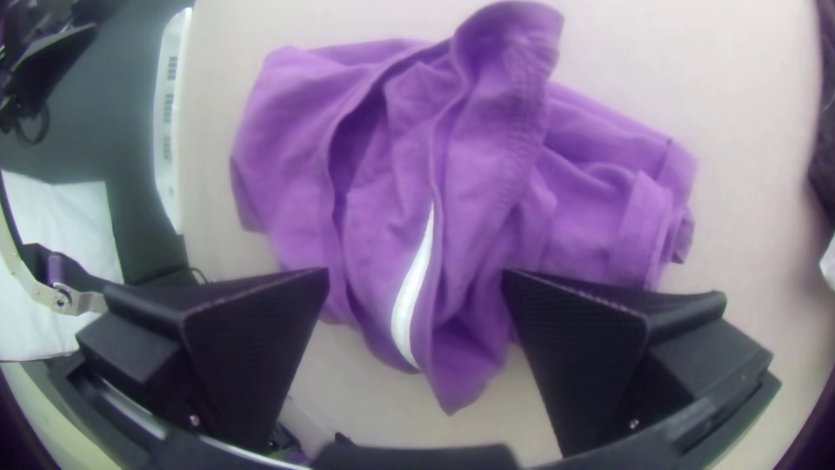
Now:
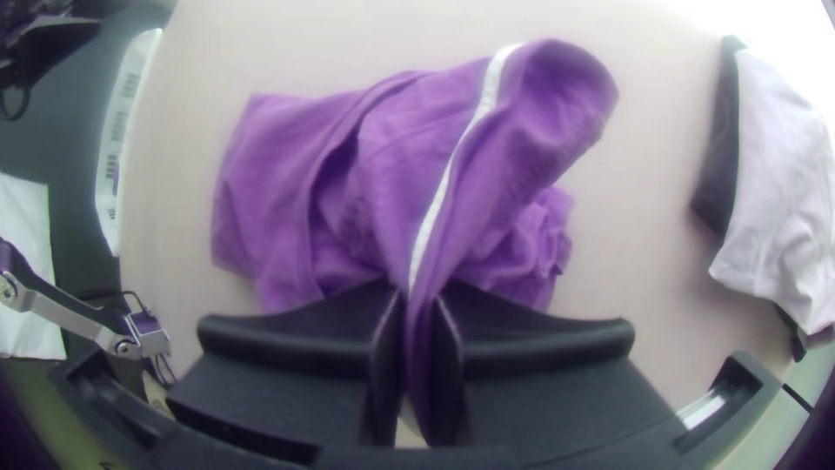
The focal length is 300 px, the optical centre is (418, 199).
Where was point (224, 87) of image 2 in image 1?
[258, 47]
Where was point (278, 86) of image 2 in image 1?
[313, 34]
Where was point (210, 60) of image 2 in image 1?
[240, 24]
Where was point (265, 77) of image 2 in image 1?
[298, 28]
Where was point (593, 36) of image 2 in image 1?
out of view
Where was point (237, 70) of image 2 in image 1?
[267, 27]
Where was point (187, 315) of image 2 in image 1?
hidden
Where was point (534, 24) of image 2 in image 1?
out of view
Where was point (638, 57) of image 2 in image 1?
out of view
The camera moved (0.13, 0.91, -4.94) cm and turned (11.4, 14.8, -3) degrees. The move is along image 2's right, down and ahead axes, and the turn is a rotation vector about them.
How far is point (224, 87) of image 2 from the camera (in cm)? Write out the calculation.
In image 1: (258, 47)
Lens distortion: too large to triangulate
Estimated depth ≈ 28.8 cm
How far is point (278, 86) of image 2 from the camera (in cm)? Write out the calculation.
In image 1: (313, 34)
Lens distortion: too large to triangulate
Estimated depth ≈ 25.9 cm
